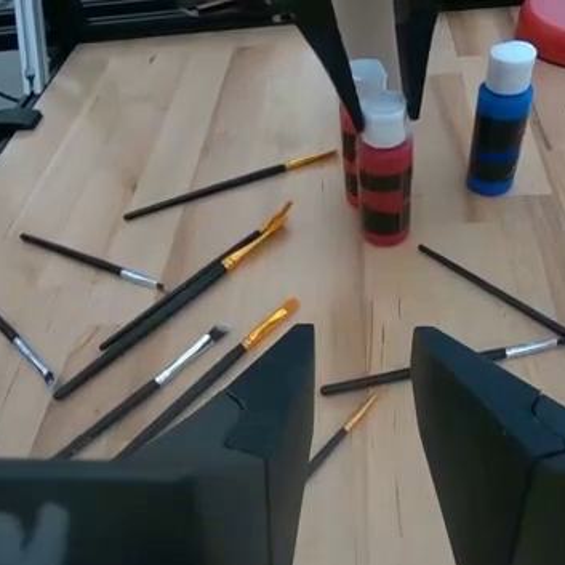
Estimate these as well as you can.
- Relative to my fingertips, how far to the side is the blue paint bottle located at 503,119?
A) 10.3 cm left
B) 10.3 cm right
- B)
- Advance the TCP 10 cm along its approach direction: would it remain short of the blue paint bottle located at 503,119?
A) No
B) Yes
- B)
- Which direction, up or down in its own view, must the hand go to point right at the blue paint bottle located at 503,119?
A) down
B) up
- B)
